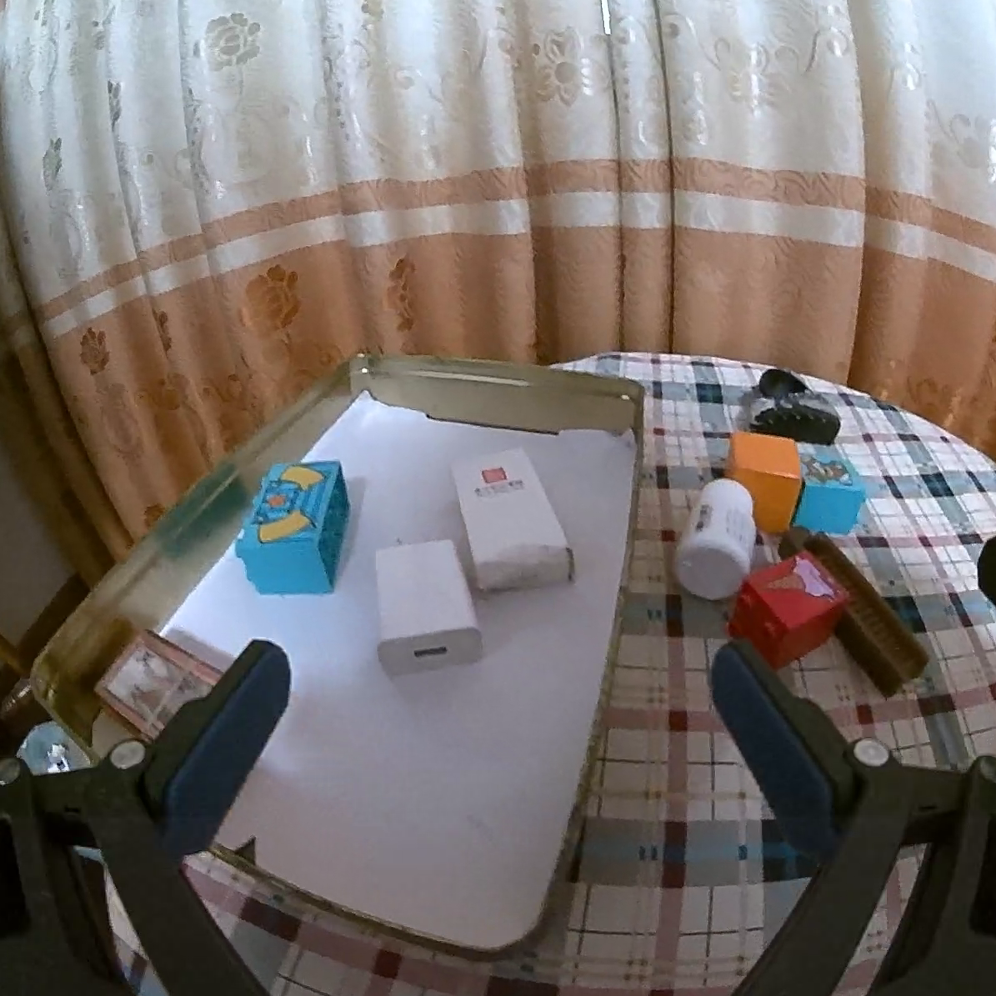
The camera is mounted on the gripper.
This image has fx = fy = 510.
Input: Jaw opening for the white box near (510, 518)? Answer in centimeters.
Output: Just about 4.0 centimeters.
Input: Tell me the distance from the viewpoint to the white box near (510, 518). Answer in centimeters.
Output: I'd estimate 22.2 centimeters.
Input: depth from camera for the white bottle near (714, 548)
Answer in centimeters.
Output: Around 19.8 centimeters.
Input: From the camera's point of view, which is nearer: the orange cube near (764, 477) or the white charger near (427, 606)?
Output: The nearer one is the white charger.
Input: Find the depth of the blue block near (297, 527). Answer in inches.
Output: I'd estimate 8.2 inches.
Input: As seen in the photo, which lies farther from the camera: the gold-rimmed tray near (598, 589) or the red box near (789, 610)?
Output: The gold-rimmed tray is deeper.
